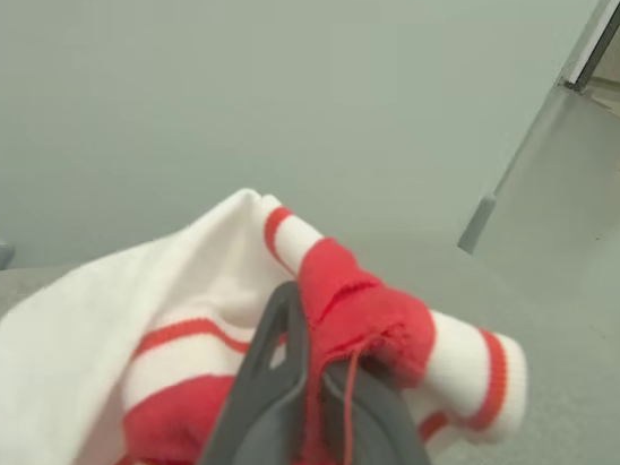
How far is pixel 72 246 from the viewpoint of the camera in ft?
2.36

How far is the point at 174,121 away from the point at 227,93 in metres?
0.08

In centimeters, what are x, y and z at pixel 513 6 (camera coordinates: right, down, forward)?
(32.0, -35.7, 90.2)

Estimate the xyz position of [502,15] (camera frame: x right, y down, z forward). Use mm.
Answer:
(304, -342, 900)

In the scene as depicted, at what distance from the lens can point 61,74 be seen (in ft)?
1.93

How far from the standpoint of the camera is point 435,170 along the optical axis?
41.02 inches

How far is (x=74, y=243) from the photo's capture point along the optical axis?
71.7 cm

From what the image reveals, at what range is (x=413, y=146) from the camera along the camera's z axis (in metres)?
0.97

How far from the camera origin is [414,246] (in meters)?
0.61

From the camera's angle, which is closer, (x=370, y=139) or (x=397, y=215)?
(x=370, y=139)

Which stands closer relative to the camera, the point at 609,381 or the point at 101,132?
the point at 609,381

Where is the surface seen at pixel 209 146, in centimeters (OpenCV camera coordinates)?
(-13.3, -11.4, 74.6)

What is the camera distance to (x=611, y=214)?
2355mm

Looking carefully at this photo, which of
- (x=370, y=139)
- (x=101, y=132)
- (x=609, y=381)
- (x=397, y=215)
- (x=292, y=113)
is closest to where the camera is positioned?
(x=609, y=381)

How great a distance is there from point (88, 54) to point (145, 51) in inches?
2.43

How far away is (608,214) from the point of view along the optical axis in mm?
2347

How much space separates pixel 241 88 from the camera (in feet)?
2.36

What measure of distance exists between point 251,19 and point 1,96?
292mm

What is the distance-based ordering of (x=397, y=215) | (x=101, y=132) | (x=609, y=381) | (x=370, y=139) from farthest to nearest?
1. (x=397, y=215)
2. (x=370, y=139)
3. (x=101, y=132)
4. (x=609, y=381)

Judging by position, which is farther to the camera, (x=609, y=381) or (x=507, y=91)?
(x=507, y=91)

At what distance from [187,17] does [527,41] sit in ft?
2.02

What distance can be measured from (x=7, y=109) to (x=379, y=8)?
0.48 meters

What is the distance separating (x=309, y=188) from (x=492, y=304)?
1.381 feet
